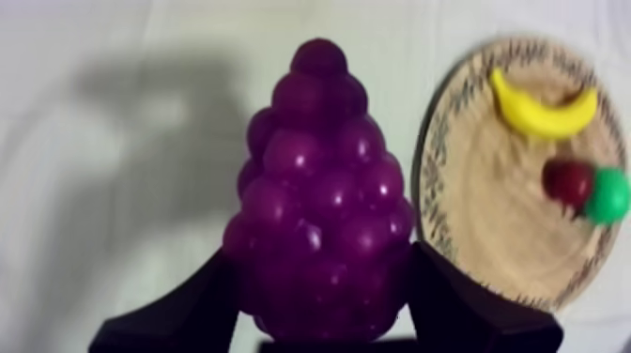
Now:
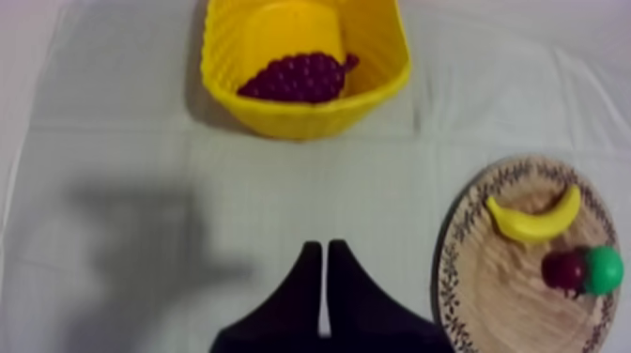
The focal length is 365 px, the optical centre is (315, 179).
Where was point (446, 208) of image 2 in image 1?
[443, 69]
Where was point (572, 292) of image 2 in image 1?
[570, 211]
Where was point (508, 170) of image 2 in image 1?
[520, 46]
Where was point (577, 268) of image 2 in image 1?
[582, 183]
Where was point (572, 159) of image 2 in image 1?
[593, 58]
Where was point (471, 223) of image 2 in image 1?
[470, 96]
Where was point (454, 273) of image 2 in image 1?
[443, 151]
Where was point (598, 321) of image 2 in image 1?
[592, 254]
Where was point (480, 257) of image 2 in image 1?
[474, 139]
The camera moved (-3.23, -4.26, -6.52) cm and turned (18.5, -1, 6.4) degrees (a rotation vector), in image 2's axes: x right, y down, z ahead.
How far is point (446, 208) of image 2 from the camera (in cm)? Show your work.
In image 1: (443, 69)
Lens distortion: too large to triangulate
Estimated depth ~ 40.6 cm
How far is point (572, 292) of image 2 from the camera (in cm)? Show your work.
In image 1: (570, 211)
Lens distortion: too large to triangulate
Estimated depth ~ 38.9 cm
